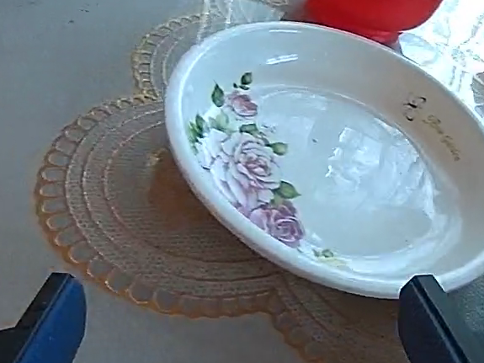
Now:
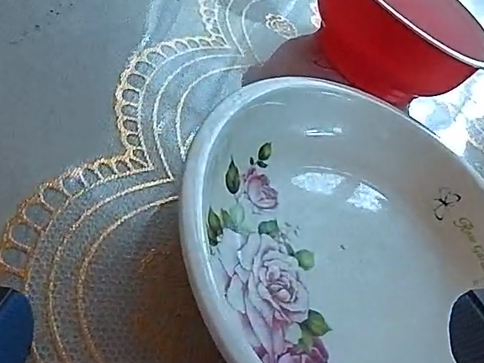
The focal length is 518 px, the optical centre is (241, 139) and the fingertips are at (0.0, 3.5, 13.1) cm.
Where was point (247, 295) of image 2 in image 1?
[228, 170]
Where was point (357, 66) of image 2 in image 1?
[339, 18]
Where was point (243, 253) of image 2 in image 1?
[226, 144]
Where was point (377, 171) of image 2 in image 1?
[349, 86]
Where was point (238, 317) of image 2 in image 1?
[220, 185]
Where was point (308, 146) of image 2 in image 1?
[282, 71]
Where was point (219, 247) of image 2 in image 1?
[205, 139]
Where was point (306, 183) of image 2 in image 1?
[283, 97]
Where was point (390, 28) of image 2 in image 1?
out of view
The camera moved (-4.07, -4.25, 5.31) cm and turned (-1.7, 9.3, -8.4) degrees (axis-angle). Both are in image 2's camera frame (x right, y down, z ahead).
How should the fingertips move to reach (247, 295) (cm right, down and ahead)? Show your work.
Same point in image 1: (228, 170)
Lens distortion: small
Without the rotation = (228, 170) rotated by (1.7, -9.3, 8.4) degrees = (140, 147)
Parallax in y = 147 − 295 = -148 px
Pixels from centre = 147 − 139 = 8 px
Depth = (focal length × move down − pixels from centre × move ahead) ÷ parallax = (518 × (-4.25) − 8 × 5.31) ÷ (-148) = (-2201.5 − 42.48) ÷ (-148) = -2243.98 ÷ (-148) = 15.2 cm
Right of the camera ≈ 0.2 cm
Down from the camera ≈ 4.7 cm
Offset = (right, down, depth) − fingertips = (0.2, 4.7, 15.2) − (0.0, 3.5, 13.1) = (0.2, 1.2, 2.1) cm
Is that point where the fingertips would close? no
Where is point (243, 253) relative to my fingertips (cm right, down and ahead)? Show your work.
Same point in image 1: (226, 144)
Lens distortion: small
Without the rotation = (226, 144) rotated by (1.7, -9.3, 8.4) degrees = (142, 120)
Parallax in y = 120 − 253 = -133 px
Pixels from centre = 120 − 139 = -19 px
Depth = (focal length × move down − pixels from centre × move ahead) ÷ parallax = (518 × (-4.25) − (-19) × 5.31) ÷ (-133) = (-2201.5 − (-100.89)) ÷ (-133) = -2100.61 ÷ (-133) = 15.8 cm
Right of the camera = (x − centre x) × depth ÷ focal length = (243 − 241) × 15.8 ÷ 518 = 0.1 cm
Down from the camera = (y − centre y) × depth ÷ focal length = (253 − 139) × 15.8 ÷ 518 = 3.5 cm
Offset = (right, down, depth) − fingertips = (0.1, 3.5, 15.8) − (0.0, 3.5, 13.1) = (0.1, 0.0, 2.7) cm
Is that point where the fingertips would close? no
